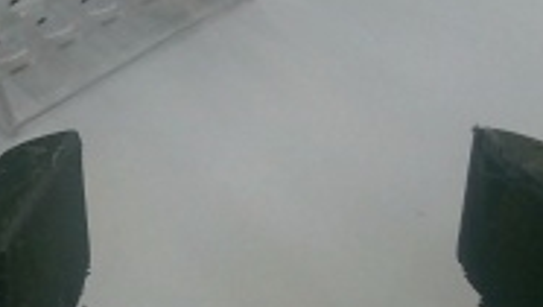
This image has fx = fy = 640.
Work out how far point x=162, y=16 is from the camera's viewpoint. approximately 0.317 metres
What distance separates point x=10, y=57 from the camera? approximately 0.257 metres
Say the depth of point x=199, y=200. approximately 0.249 metres
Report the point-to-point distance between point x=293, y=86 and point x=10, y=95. approximately 0.126 metres
